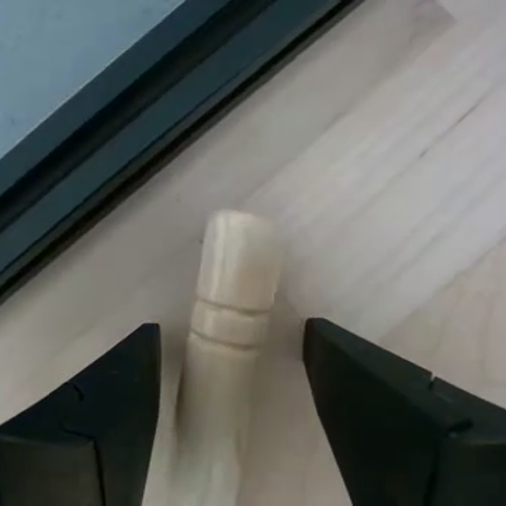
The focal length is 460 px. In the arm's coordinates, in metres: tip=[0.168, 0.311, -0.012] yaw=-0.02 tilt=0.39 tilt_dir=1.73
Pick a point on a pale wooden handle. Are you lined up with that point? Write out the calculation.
Pale wooden handle: at (242, 246)
Spot straight below the gripper: (229, 336)
Gap right in the picture ≈ 0.003 m
Gap up in the picture ≈ 0.021 m
Picture right, in the arm's axes = (cos(yaw), sin(yaw)) = (cos(-0.02), sin(-0.02)) = (1.000, -0.020)
Picture up, in the arm's axes = (-sin(yaw), cos(yaw)) = (0.020, 1.000)
Move = gap right * picture right + gap up * picture up = 0.003 * (1.000, -0.020) + 0.021 * (0.020, 1.000) = (0.003, 0.021) m
Goal = tip + move = (0.168, 0.311) + (0.003, 0.021) = (0.171, 0.332) m
Distance to move = sqrt(0.003^2 + 0.021^2) = 0.021 m
Lined up (within 0.02 m)? 0.021 >= 0.02, so no
